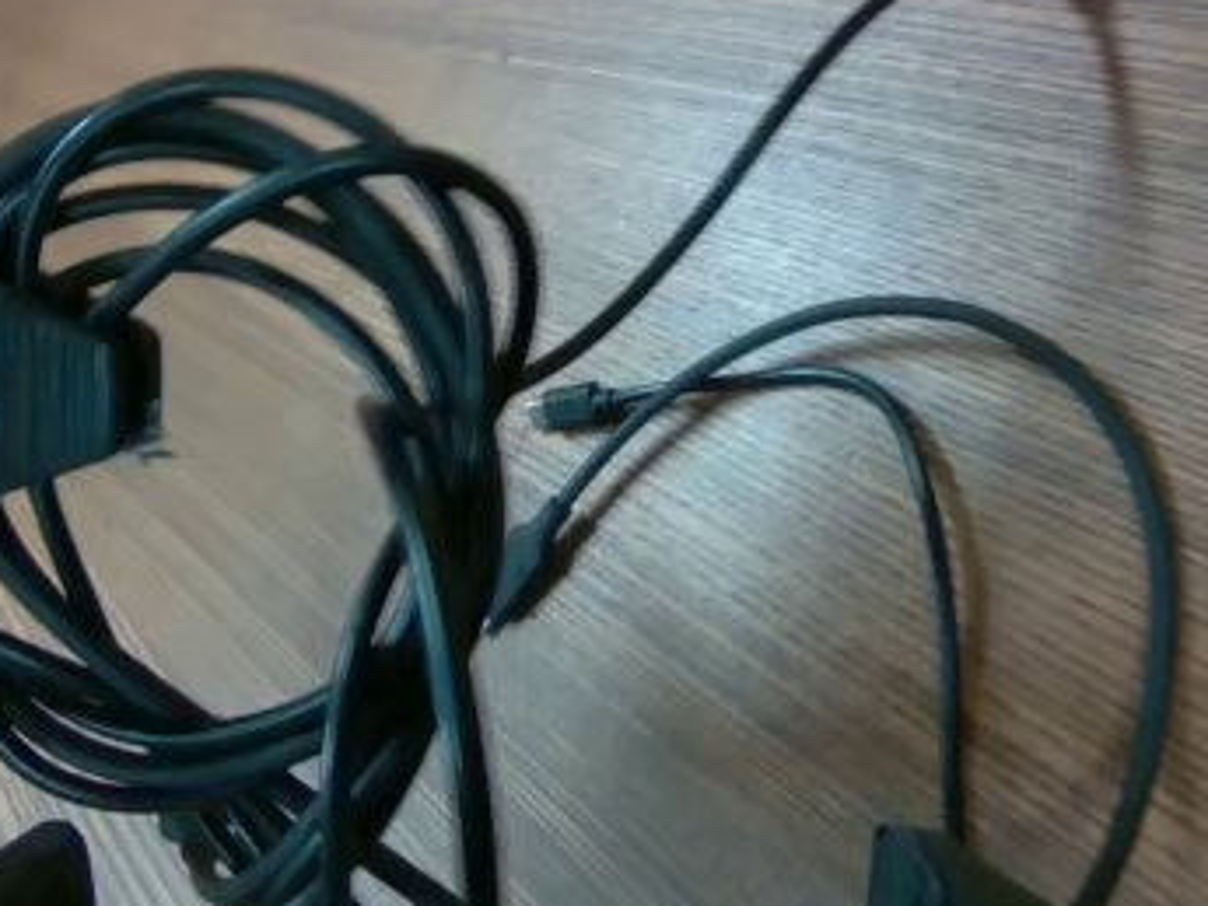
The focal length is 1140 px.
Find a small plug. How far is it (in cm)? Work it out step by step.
Pixel: (533, 543)
Edges: (514, 619), (540, 510)
Apparent size = √((540 − 514)² + (619 − 510)²) = 112 px
Real size ≈ 2.8 cm
Depth = focal length × real size / apparent size = 1140 × 2.8 / 112 = 28.5 cm
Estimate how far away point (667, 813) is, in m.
0.239
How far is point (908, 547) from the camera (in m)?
0.220
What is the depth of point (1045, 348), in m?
0.211
